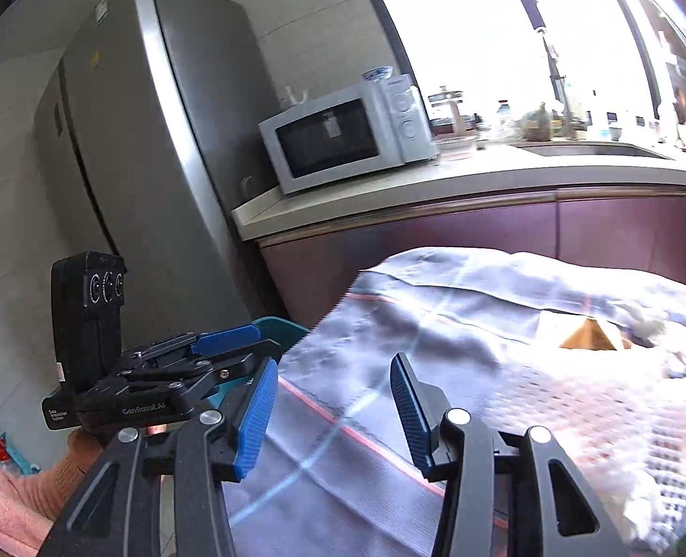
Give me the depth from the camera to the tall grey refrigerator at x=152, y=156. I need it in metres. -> 0.546
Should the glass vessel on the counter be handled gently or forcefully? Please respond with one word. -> Gently
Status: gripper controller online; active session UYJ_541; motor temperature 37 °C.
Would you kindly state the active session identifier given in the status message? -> The active session identifier is UYJ_541.
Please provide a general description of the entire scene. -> A tall grey refrigerator stands to the left of a counter that holds a microwave and assorted containers beneath a bright window. In the foreground, a bluish-grey cloth with pink and pale stripes lies beneath crumpled white bubble wrap. Black gripper jaws with blue pads extend into view, and a second gripper device is visible at the left beside a person's hand.
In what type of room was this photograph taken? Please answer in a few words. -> A domestic kitchen
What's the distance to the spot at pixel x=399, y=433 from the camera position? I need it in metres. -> 0.190
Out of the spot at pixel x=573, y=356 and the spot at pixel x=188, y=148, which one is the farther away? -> spot at pixel x=188, y=148
